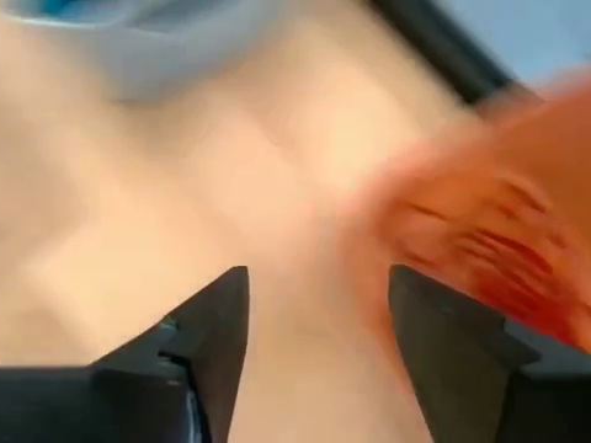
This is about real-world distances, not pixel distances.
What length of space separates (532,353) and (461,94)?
0.206 m

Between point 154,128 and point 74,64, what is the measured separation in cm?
6.1

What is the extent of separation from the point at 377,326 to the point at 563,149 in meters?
0.124

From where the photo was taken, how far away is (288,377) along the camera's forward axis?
20.3 centimetres

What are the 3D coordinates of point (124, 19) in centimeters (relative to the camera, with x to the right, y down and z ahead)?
(-9.5, -11.3, 21.9)

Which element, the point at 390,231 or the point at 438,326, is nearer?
the point at 438,326

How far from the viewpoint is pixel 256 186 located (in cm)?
21.9

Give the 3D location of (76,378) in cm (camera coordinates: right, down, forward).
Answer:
(-2.0, 1.4, 3.5)

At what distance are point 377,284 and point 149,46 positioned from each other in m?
0.178

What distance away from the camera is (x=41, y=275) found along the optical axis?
20.1cm

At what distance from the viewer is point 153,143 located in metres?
0.218

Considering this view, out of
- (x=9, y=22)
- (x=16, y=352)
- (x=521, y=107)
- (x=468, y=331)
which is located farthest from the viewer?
(x=9, y=22)

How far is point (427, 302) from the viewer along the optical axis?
0.083 meters

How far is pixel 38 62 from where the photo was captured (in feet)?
0.722

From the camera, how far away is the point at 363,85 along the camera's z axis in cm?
23.4

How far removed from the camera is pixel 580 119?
0.178m

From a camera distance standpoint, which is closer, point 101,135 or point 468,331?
point 468,331

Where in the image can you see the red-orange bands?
[486, 252]
